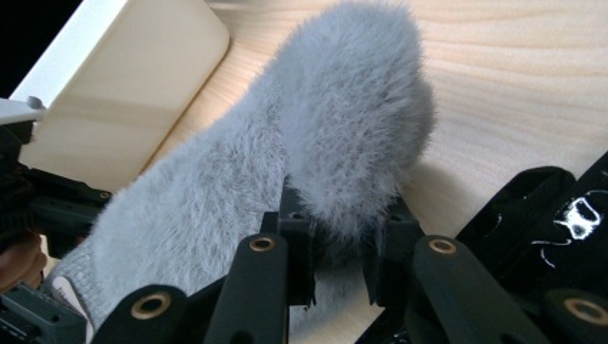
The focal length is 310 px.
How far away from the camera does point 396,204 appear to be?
3.39 inches

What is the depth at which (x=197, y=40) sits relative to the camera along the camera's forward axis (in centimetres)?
28.9

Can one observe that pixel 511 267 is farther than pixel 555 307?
Yes

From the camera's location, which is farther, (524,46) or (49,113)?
(49,113)

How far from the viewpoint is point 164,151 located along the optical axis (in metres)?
0.31

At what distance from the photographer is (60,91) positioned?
0.23 m

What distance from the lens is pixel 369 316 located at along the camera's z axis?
0.444 feet

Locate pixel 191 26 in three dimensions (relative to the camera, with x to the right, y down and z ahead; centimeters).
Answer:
(-10.1, -13.1, 27.9)

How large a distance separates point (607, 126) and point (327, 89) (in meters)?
0.12

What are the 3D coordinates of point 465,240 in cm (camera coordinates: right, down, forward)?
(6.5, 2.7, 12.4)

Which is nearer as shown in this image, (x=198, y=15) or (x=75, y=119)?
(x=75, y=119)

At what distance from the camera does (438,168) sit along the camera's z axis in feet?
0.49

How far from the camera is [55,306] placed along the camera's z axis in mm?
148

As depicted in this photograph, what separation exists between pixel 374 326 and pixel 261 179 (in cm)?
6.6

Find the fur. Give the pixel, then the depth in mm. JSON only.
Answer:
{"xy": [359, 129], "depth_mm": 79}

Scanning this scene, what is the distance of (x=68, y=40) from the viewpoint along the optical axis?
374 mm

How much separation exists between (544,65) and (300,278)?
5.84 inches
